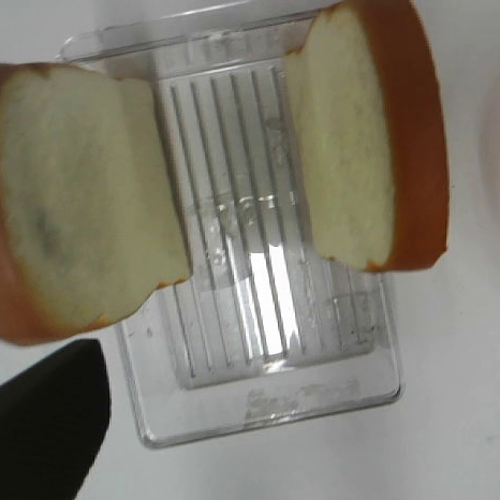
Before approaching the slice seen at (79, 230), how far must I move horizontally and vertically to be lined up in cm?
Just 8.7 cm to the left and 0.4 cm up.
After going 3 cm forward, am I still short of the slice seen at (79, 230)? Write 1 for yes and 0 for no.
1
